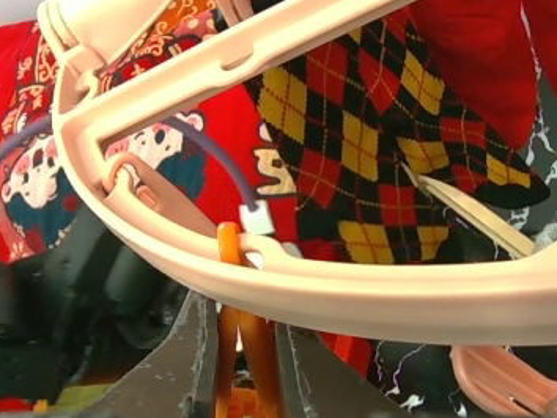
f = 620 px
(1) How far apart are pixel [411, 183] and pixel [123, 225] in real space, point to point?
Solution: 368 mm
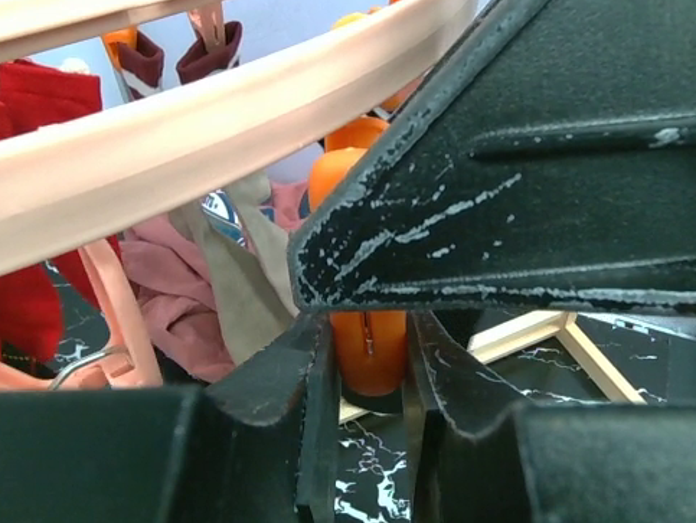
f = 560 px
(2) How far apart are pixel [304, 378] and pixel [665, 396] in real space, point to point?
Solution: 536 mm
